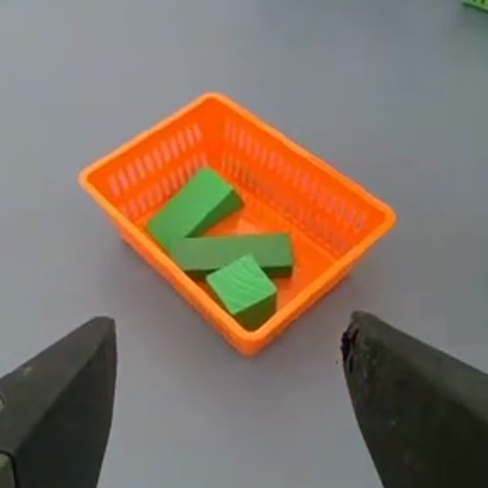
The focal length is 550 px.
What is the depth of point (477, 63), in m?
0.444
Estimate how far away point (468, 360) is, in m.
0.304
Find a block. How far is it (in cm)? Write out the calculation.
Location: (203, 203)
Endpoints: (174, 195), (208, 228)
Size in the image = √((208 − 174)² + (228 − 195)²) = 47 px
Real size ≈ 3.2 cm
Depth = focal length × real size ÷ size in the image = 550 × 3.2 ÷ 47 = 37.4 cm
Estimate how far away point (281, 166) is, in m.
0.342
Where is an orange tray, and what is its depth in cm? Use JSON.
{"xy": [304, 201], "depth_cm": 34.0}
